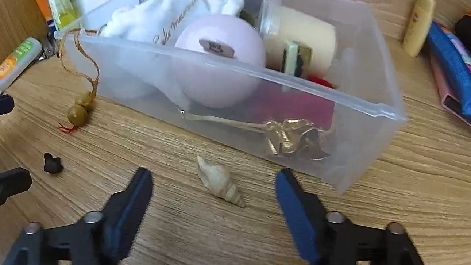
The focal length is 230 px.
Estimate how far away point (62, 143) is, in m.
0.170
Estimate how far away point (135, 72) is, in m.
0.143
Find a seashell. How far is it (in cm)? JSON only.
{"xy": [219, 180], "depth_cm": 12.8}
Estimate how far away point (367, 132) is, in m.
0.085
